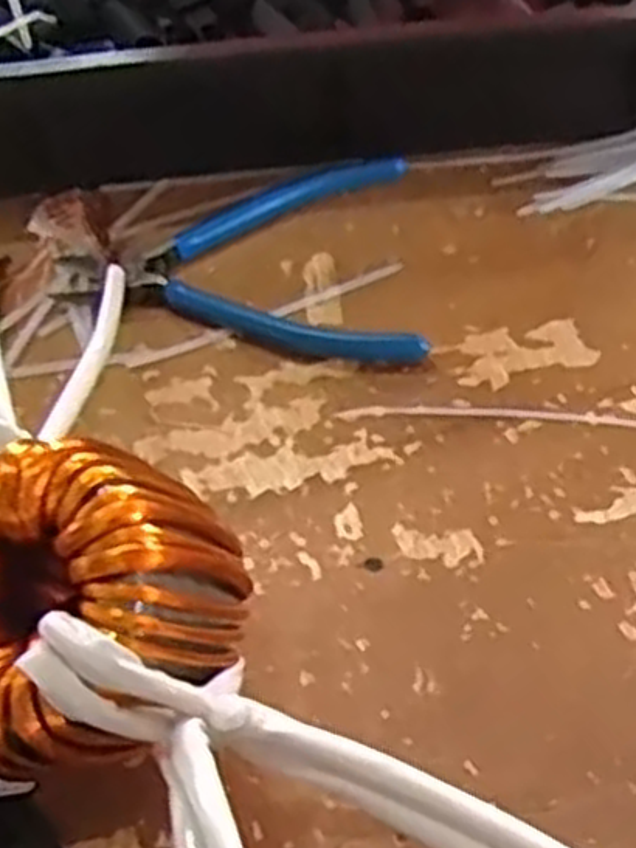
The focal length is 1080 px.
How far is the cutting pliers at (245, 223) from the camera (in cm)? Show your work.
Edges: (57, 263), (427, 354)
Actual size across the line of sight ≈ 15.5 cm
Size in pixels = sqrt((427 - 57)^2 + (354 - 263)^2) = 381 px
Distance = focal length * actual size / size in pixels = 1080 * 15.5 / 381 = 43.9 cm
